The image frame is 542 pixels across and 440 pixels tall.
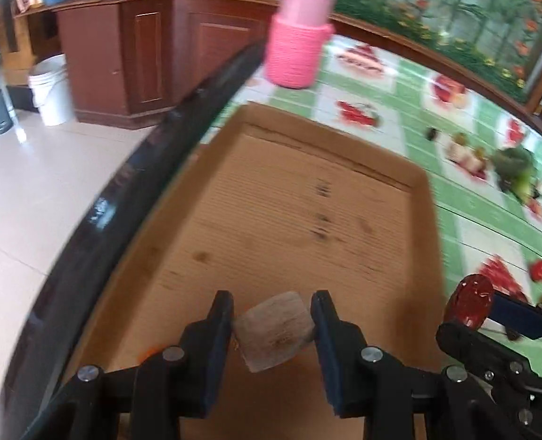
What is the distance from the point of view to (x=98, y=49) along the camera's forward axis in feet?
3.275

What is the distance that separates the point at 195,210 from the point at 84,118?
63.07 inches

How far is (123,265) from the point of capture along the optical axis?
0.154 metres

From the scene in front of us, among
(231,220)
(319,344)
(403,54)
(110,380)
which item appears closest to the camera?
(110,380)

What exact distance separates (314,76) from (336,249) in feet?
0.934

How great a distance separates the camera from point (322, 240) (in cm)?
23.0

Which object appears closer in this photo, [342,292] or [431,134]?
[342,292]

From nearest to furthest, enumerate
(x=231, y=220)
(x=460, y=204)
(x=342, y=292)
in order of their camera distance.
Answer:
(x=342, y=292), (x=231, y=220), (x=460, y=204)

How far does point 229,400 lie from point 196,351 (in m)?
0.093

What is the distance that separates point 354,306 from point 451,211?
0.193m

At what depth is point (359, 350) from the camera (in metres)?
0.082

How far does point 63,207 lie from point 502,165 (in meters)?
1.442

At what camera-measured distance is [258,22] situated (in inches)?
39.58

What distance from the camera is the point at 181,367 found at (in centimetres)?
7.4

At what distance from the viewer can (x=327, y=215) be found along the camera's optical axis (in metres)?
0.246

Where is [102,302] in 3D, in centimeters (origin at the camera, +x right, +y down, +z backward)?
(-9.3, 4.5, -13.7)

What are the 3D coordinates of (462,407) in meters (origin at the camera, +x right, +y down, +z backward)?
(0.049, 0.048, -0.051)

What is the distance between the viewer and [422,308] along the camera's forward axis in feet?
0.633

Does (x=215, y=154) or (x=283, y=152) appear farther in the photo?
(x=283, y=152)

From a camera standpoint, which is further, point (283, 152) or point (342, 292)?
point (283, 152)

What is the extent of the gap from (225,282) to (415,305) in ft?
0.487

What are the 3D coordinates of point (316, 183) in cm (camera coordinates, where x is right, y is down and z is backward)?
(4.2, -3.4, -26.9)

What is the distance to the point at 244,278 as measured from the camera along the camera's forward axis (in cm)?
19.8
